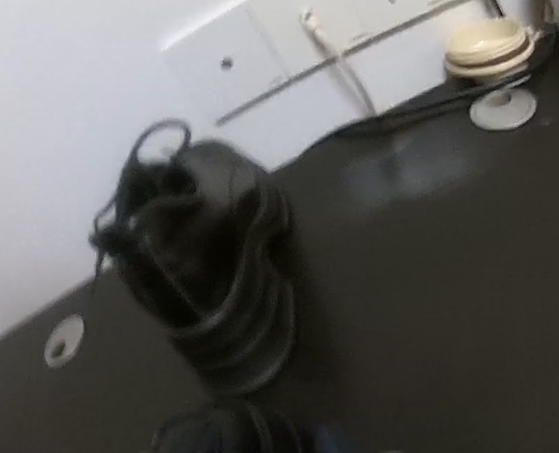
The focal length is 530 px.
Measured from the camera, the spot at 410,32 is 46 cm away.
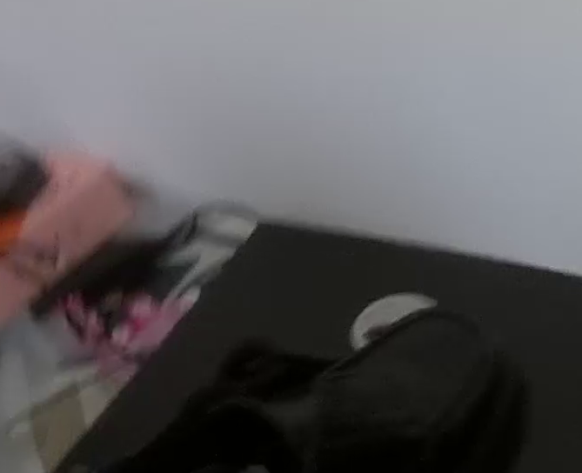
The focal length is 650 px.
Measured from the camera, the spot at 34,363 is 49 cm away.
